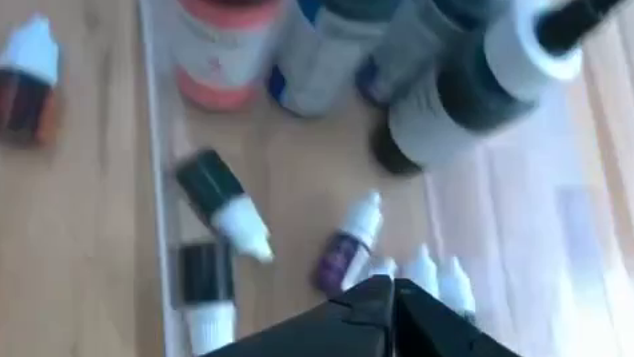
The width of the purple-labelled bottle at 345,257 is 1.7 cm.
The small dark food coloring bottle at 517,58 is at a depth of 13.1 cm.
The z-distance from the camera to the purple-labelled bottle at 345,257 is 18.3 cm.
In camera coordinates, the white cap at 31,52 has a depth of 15.6 cm.
